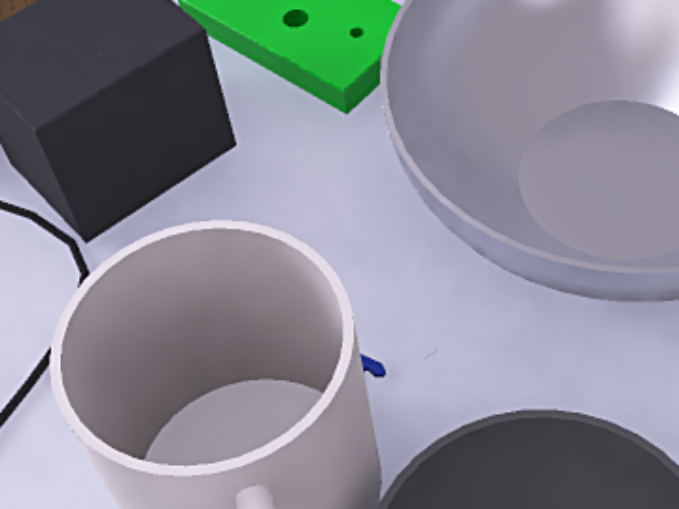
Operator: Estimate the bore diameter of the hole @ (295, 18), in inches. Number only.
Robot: 0.4
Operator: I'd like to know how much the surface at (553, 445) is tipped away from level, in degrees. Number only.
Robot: 63
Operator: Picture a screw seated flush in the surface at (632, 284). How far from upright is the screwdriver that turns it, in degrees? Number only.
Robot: 82
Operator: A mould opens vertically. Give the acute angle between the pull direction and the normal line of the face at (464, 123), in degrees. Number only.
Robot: 37
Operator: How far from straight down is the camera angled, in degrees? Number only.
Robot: 38
